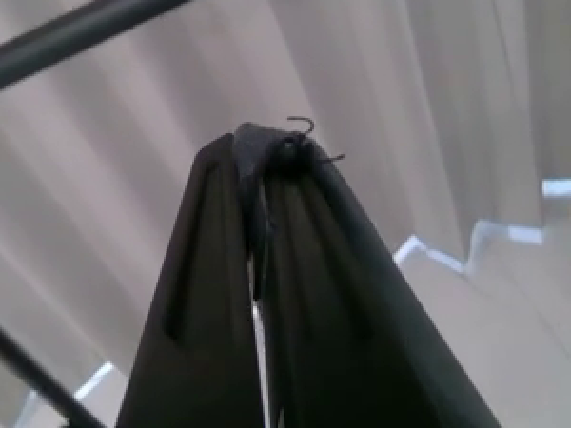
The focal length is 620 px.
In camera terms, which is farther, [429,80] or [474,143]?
[474,143]

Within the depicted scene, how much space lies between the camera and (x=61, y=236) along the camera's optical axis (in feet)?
4.031

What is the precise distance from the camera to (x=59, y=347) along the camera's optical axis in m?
1.416

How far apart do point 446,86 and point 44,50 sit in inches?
39.00

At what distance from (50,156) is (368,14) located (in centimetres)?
61.6

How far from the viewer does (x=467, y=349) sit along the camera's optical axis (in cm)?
134.3

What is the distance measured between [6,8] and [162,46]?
0.256 meters

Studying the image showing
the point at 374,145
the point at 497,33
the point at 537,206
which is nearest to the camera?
the point at 497,33

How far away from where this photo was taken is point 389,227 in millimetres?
1458

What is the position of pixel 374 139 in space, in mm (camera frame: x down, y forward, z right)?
(-149, 1267, 171)

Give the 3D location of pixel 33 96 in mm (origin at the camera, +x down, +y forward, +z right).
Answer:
(-199, 990, -426)

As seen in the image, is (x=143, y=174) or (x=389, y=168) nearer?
(x=143, y=174)

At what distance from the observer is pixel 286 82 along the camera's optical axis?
1.107 meters

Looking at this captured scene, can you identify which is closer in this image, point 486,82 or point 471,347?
point 486,82

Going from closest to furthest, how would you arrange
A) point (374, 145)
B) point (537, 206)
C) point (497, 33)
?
1. point (497, 33)
2. point (374, 145)
3. point (537, 206)

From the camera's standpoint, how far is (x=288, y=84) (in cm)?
111.0

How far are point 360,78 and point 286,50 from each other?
172mm

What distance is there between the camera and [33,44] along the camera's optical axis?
308mm

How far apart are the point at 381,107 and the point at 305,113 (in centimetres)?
15.8

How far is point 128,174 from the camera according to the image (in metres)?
1.151

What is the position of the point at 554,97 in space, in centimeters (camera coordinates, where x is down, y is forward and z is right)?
(-23.1, 129.3, 52.2)

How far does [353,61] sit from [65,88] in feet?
1.672

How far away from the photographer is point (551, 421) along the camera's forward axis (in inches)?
47.83
